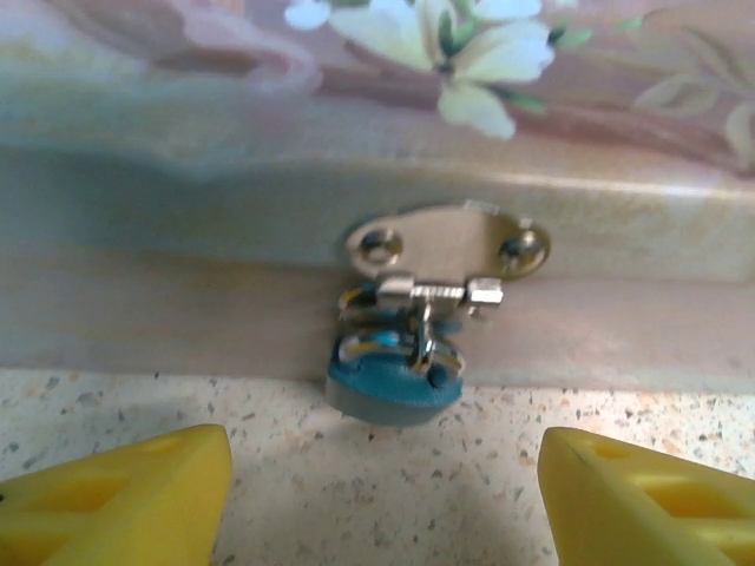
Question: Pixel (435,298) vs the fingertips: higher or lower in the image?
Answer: Higher.

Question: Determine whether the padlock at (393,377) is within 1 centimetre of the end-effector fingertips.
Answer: No.

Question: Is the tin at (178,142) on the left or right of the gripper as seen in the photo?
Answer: Left.

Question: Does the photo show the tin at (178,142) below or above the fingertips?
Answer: Above.

